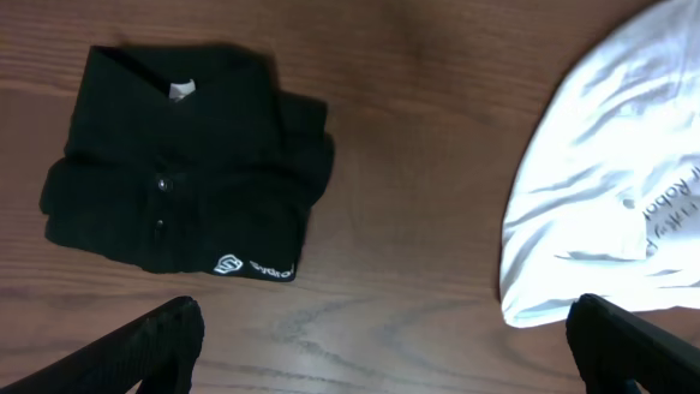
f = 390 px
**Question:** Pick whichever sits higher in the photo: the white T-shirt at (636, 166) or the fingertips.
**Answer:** The white T-shirt at (636, 166)

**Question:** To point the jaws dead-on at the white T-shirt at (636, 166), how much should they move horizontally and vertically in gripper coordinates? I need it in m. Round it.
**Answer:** Right 0.27 m and down 0.10 m

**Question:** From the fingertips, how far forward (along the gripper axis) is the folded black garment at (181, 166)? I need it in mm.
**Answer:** 232 mm

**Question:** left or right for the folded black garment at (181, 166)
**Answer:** Left

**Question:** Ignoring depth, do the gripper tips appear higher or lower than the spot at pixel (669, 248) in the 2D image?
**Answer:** Lower

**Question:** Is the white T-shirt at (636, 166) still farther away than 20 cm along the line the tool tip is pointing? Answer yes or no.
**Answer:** Yes

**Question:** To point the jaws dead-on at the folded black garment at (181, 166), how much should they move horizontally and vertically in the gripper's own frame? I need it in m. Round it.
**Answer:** Left 0.18 m and down 0.07 m

